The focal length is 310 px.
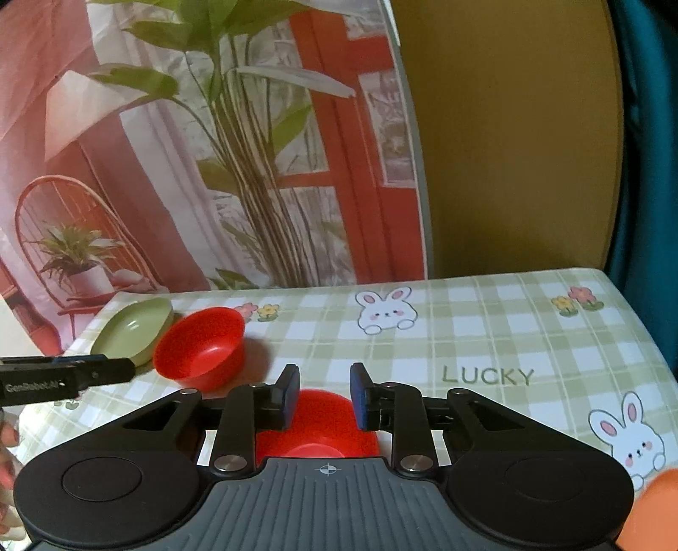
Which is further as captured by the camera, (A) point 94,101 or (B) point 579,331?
(A) point 94,101

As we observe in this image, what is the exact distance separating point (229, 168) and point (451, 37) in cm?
35.3

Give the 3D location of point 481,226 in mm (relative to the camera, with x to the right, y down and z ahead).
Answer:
(236, -104, 428)

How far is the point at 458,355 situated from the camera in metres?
0.305

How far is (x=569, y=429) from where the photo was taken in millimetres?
197

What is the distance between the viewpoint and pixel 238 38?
11.22 inches

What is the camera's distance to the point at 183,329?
375 mm

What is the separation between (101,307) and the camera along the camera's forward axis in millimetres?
688

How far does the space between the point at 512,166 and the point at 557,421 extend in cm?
32.7

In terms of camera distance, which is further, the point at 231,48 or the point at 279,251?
the point at 279,251

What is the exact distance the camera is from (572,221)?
34.8 centimetres

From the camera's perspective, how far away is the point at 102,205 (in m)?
0.472

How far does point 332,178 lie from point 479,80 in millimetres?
243

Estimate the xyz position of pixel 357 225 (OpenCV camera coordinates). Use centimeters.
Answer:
(4.7, -9.8, 43.2)

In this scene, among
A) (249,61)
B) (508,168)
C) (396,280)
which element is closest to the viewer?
(249,61)

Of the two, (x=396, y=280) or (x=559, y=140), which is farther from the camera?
(x=396, y=280)

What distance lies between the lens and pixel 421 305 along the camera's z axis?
38.3cm

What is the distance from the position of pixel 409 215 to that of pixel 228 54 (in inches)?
12.64

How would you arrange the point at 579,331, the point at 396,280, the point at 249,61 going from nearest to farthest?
1. the point at 579,331
2. the point at 249,61
3. the point at 396,280

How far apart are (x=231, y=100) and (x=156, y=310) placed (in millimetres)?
351

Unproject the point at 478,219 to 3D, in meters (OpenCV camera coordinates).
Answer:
(0.230, -0.114, 0.424)

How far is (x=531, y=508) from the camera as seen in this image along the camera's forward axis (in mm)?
37

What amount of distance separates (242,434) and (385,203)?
0.384 meters
